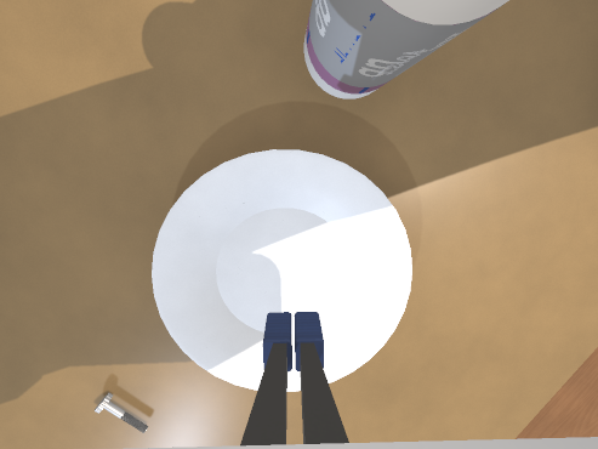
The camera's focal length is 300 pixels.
| the spot at (52, 428) z-depth | 20.5 cm |
| the bolt at (120, 413) z-depth | 19.7 cm |
| the plate at (280, 261) z-depth | 18.4 cm |
| the spot at (341, 368) z-depth | 19.1 cm |
| the spot at (45, 175) z-depth | 16.7 cm |
